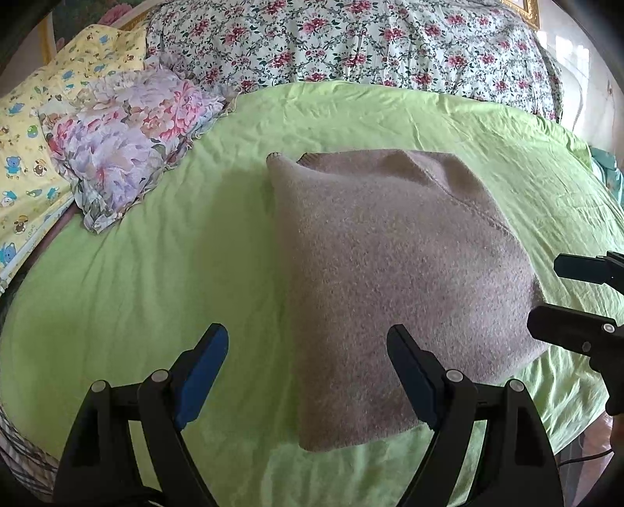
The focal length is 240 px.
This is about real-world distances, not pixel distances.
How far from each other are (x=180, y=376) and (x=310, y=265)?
0.371 feet

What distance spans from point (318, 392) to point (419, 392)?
71 millimetres

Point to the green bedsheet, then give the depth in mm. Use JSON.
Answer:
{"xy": [156, 273], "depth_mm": 229}

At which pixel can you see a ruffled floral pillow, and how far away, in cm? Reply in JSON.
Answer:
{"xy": [125, 144], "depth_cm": 27.0}

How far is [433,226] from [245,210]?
0.668ft

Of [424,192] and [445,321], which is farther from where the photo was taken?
[424,192]

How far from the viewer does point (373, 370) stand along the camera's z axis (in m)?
0.128

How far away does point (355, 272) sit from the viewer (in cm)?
15.9

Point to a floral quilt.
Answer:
(351, 43)

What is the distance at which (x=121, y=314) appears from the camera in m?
0.199

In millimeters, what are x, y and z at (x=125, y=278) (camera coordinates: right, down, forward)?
(-222, 20, 227)

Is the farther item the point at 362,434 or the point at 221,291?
the point at 221,291

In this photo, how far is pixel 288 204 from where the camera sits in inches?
7.98

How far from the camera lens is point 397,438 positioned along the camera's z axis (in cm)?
12.9

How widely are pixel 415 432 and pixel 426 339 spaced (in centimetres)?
7.5

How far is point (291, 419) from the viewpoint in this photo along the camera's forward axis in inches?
5.63

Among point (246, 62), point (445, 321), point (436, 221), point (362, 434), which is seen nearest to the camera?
point (362, 434)

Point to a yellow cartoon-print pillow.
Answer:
[27, 148]

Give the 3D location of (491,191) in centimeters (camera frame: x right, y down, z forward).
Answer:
(26.8, -10.3, 26.6)

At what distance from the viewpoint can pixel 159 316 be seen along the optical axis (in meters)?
0.198

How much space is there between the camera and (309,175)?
22.9 cm

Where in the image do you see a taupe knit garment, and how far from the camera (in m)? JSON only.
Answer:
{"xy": [394, 273], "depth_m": 0.157}
